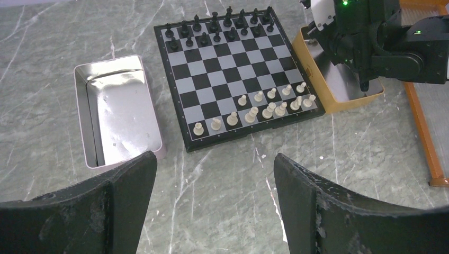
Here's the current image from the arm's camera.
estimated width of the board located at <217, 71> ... 27.9 cm
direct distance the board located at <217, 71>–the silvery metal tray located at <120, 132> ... 21.6 cm
